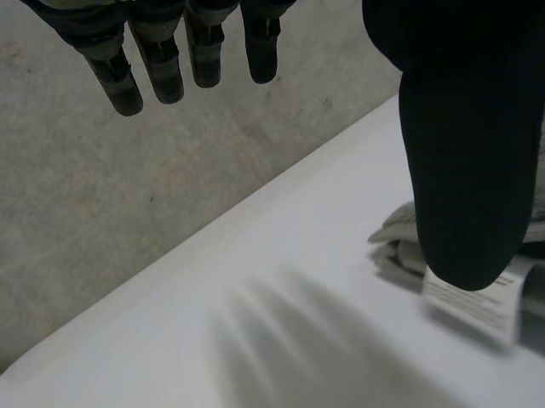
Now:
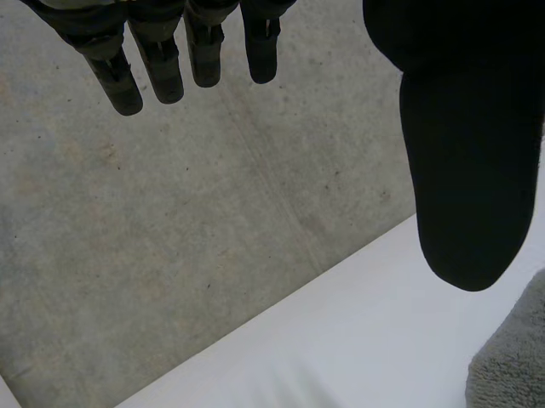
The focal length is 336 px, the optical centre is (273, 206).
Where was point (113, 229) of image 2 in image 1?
[34, 142]
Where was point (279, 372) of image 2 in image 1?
[226, 262]
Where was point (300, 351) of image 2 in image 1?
[246, 242]
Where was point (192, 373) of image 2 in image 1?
[141, 283]
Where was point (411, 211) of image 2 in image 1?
[355, 118]
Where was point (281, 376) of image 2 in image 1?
[228, 264]
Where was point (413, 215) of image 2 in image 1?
[357, 121]
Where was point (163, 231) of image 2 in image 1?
[94, 143]
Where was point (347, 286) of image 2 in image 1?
[292, 186]
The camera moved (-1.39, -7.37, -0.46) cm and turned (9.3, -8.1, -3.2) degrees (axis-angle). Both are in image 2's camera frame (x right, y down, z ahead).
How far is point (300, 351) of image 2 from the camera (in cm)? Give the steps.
Same point in image 1: (246, 242)
Lens distortion: small
Without the rotation = (246, 242) rotated by (-9.3, 8.1, 3.2) degrees = (290, 298)
Shift in y = 298 − 351 = -53 px
Pixels from centre = 298 − 206 = 92 px
Depth = (focal length × move down − pixels from centre × move ahead) / shift = (336 × (-7.37) − 92 × (-0.46)) / (-53) = (-2476.32 − (-42.32)) / (-53) = -2434 / (-53) = 45.9 cm
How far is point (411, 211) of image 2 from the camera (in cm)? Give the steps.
Same point in image 1: (355, 118)
Lens distortion: small
Without the rotation = (355, 118) rotated by (-9.3, 8.1, 3.2) degrees = (408, 178)
Shift in y = 178 − 211 = -33 px
Pixels from centre = 178 − 206 = -28 px
Depth = (focal length × move down − pixels from centre × move ahead) / shift = (336 × (-7.37) − (-28) × (-0.46)) / (-33) = (-2476.32 − 12.88) / (-33) = -2489.2 / (-33) = 75.4 cm
